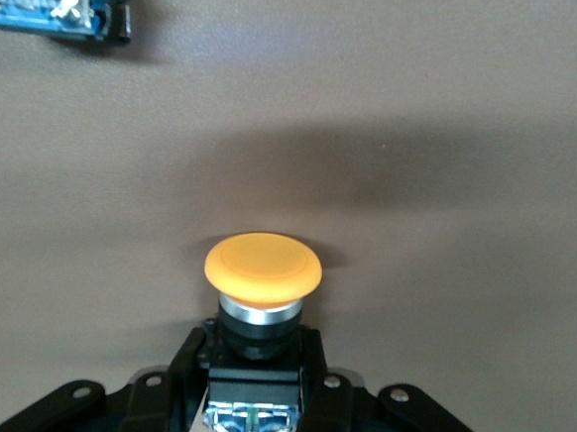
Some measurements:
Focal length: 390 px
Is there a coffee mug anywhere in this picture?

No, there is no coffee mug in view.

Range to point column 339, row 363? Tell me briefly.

That's 165mm.

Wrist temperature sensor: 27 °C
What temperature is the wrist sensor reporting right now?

The wrist sensor is reporting 27 °C.

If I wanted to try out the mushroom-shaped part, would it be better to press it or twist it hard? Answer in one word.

Press

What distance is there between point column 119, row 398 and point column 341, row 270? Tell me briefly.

About 87mm.

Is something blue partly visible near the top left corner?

Yes, part of a blue object shows at the top left corner.

